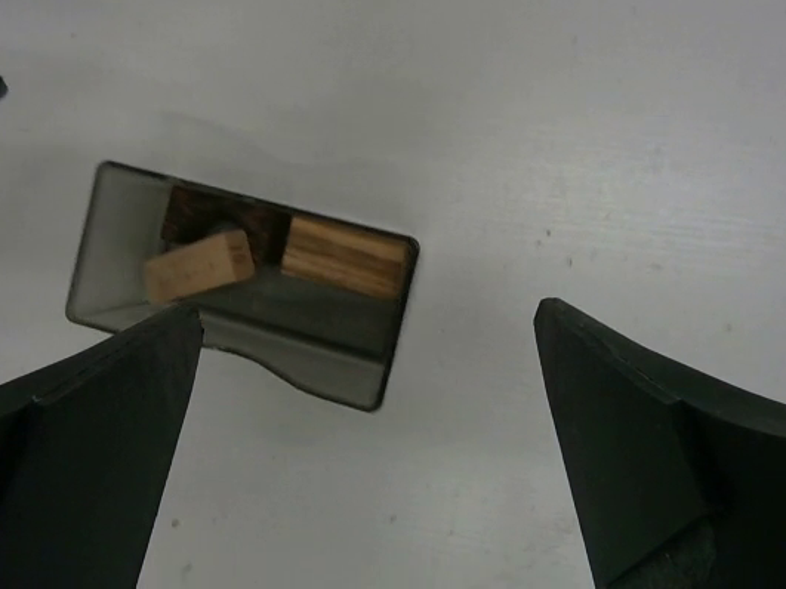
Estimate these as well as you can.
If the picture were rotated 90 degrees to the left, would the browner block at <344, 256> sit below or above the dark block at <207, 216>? above
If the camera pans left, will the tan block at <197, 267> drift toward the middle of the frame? yes
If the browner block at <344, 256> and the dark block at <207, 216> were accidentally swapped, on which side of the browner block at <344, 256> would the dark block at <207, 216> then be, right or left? right
